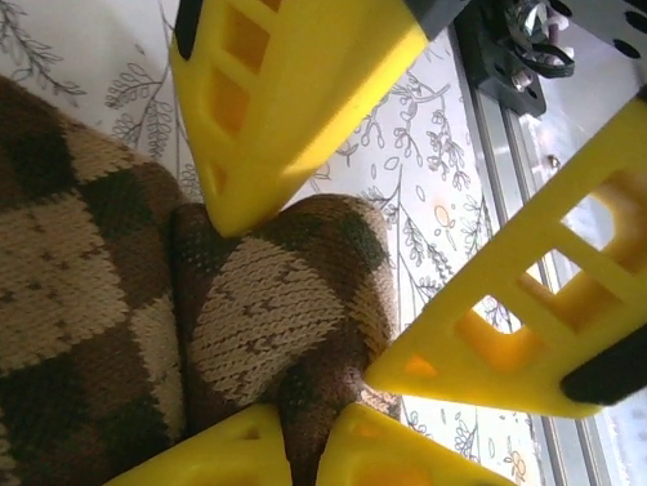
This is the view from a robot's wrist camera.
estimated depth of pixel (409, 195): 19.1 centimeters
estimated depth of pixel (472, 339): 7.8 centimeters
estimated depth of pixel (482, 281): 7.1 centimeters
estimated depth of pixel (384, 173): 18.5 centimeters
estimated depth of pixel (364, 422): 8.3 centimeters
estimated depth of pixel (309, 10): 7.2 centimeters
